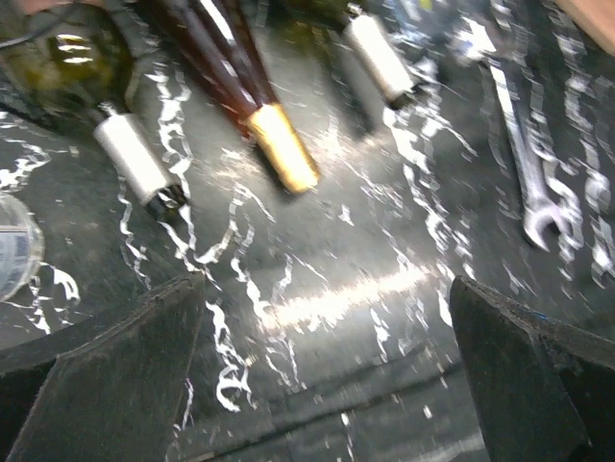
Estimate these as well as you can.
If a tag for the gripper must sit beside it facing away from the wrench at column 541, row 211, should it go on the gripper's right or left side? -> left
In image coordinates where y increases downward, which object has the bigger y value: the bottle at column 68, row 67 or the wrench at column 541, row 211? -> the wrench
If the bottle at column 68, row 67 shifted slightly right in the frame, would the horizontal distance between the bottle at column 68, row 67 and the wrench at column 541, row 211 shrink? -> yes
